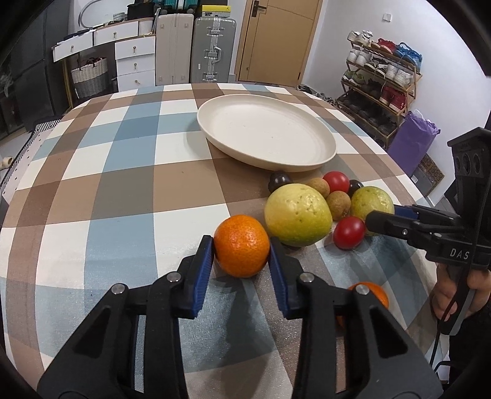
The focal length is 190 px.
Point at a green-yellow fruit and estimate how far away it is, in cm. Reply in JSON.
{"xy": [297, 214], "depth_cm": 12.1}
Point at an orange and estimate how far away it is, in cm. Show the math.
Position in the image: (241, 240)
Opposite edges: (216, 250), (269, 241)
Size in pixels = sqrt((269 - 216)^2 + (250 - 241)^2) = 54 px
Actual size: about 3.2 cm
Depth = focal length * actual size / size in pixels = 190 * 3.2 / 54 = 11.3 cm
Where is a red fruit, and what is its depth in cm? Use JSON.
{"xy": [338, 182], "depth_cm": 17.9}
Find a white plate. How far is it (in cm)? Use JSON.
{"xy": [263, 132], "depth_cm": 26.4}
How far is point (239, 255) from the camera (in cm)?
10.1
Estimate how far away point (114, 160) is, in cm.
18.7
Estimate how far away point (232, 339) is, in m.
0.096
